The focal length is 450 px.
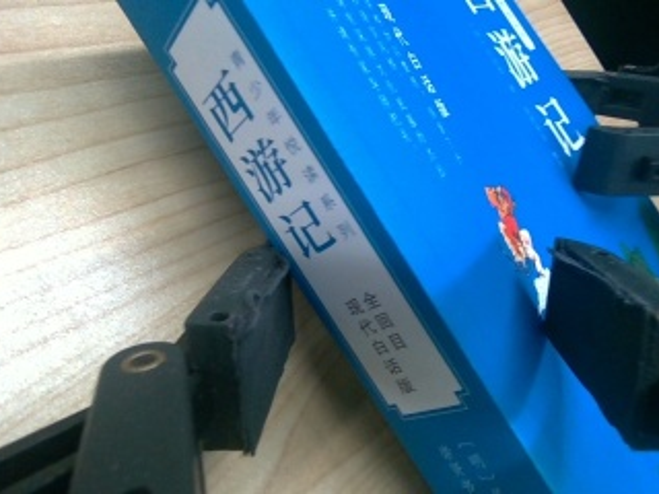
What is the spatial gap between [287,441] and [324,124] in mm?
78

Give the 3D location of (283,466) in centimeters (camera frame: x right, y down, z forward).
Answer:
(-1.1, 5.3, 10.8)

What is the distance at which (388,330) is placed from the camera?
0.08 meters

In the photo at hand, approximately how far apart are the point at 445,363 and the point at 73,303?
7.7 centimetres

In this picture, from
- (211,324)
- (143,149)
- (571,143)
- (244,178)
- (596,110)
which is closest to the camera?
(211,324)

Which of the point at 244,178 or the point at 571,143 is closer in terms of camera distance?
the point at 244,178

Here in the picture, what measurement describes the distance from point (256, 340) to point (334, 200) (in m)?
0.03

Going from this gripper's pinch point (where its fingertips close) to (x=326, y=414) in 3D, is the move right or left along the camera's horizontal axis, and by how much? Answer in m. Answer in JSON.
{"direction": "left", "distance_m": 0.022}

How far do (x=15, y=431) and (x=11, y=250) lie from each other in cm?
3.5

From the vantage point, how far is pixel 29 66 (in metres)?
0.11

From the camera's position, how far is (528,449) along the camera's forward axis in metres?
0.07

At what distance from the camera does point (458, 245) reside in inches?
3.32

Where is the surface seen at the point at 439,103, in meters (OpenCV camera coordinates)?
(0.026, -0.034, 0.102)

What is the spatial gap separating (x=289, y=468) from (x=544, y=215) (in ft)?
0.33

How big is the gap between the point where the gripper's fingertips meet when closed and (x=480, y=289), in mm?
28

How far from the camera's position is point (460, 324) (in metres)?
0.08

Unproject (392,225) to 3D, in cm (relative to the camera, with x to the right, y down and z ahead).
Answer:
(1.1, -0.4, 7.5)

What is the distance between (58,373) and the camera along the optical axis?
9.2 centimetres

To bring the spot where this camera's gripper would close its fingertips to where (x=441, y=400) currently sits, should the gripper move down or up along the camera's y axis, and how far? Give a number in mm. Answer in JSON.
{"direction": "down", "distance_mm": 22}

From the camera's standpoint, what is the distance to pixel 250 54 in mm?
75

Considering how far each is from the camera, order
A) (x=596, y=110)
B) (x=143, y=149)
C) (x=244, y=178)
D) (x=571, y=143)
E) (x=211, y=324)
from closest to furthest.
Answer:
(x=211, y=324) < (x=244, y=178) < (x=143, y=149) < (x=571, y=143) < (x=596, y=110)

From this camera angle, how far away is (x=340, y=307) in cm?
8.5

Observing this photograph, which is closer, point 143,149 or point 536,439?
point 536,439

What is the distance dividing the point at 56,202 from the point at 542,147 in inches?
5.65

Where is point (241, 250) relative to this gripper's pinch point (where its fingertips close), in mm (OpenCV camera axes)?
(-45, -6, 13)

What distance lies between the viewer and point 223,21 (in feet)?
0.25

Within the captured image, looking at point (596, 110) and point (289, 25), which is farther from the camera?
point (596, 110)
